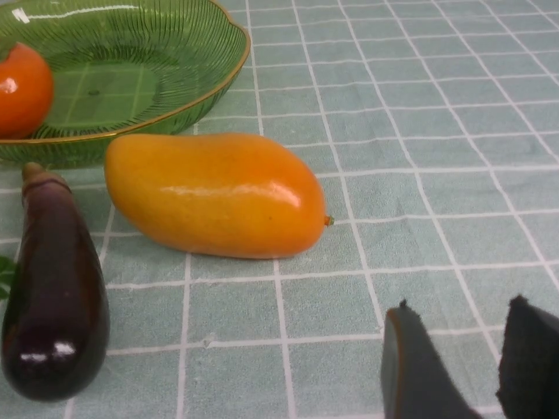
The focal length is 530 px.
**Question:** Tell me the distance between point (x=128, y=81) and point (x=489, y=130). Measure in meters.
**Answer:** roughly 0.280 meters

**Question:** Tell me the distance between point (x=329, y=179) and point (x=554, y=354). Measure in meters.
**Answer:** roughly 0.248 meters

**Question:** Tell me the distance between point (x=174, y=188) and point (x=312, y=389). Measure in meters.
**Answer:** roughly 0.113 meters

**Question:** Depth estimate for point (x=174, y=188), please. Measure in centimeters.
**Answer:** Estimated at 25.4 centimeters.

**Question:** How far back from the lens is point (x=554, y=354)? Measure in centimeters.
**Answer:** I'd estimate 9.8 centimeters.

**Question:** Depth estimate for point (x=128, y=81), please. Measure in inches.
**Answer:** It's roughly 17.0 inches from the lens.

